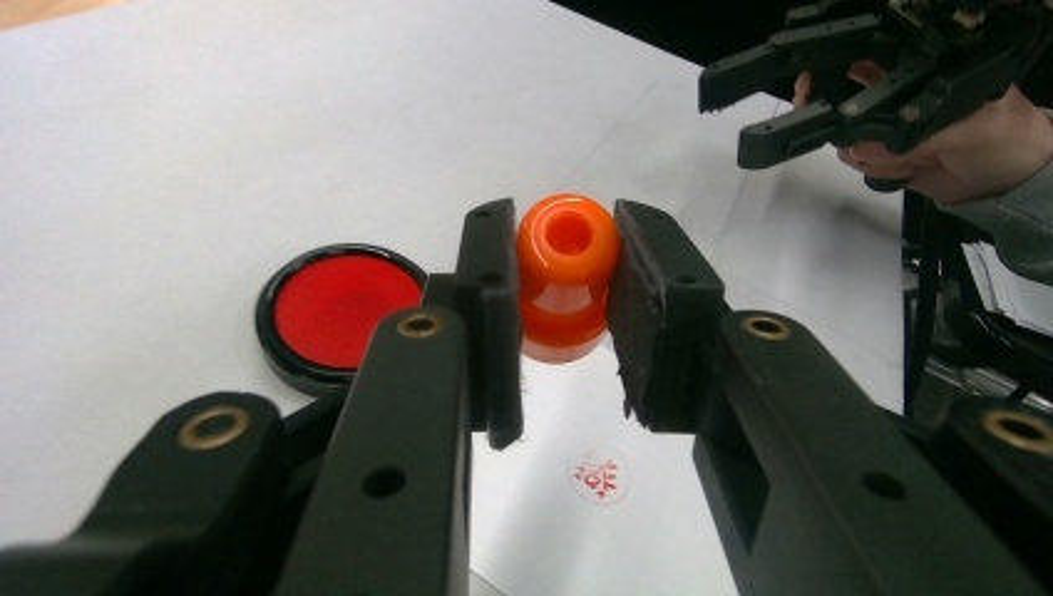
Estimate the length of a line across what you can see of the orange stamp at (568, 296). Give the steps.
Physical span ~ 3.4 cm
Edges: (568, 194), (568, 361)
Span in pixels = 361 - 194 = 167 px
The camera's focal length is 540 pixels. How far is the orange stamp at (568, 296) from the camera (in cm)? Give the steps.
Distance = focal length * physical span / span in pixels = 540 * 3.4 / 167 = 11.0 cm
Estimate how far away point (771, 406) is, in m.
0.062
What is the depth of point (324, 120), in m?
0.298
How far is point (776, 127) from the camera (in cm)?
23.8
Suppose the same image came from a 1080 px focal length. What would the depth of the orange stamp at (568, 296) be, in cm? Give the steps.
Distance = focal length * physical span / span in pixels = 1080 * 3.4 / 167 = 22.0 cm
